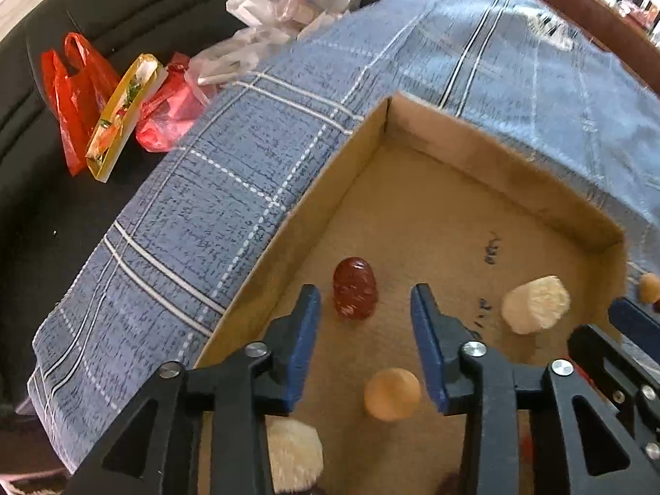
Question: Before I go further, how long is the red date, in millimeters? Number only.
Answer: 32

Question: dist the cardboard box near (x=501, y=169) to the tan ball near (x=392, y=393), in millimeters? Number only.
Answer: 151

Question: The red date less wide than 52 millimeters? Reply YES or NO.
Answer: YES.

